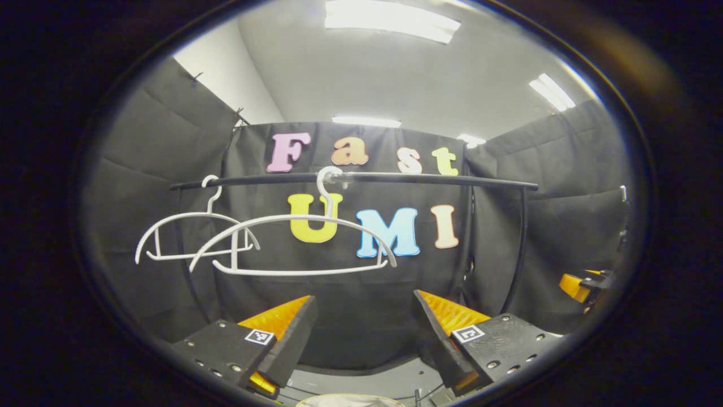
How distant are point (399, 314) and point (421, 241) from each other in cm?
53.7

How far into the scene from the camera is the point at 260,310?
0.823 m

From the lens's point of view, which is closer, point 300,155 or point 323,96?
point 300,155

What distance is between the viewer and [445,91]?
193.0 cm

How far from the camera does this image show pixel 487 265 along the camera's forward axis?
76.5cm

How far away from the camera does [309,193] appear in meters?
0.995

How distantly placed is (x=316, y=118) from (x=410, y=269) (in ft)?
10.662

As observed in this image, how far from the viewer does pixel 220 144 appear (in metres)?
0.915

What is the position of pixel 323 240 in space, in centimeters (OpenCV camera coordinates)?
(-20.0, 20.1, 93.4)

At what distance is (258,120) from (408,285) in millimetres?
2778

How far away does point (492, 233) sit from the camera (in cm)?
80.8

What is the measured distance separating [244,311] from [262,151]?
3.984 ft

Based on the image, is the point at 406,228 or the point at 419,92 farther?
the point at 419,92

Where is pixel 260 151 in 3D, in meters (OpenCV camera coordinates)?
(-0.670, -0.426, 1.022)

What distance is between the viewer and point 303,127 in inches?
43.33

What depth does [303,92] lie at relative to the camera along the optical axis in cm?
219.4

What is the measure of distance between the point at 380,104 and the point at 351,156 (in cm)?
216.3

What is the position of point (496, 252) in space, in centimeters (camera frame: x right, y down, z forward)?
(72.9, 27.8, 73.9)

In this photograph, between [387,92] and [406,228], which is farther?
[387,92]

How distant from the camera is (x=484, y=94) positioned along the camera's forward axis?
1.700 metres

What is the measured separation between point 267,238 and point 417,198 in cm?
89.5
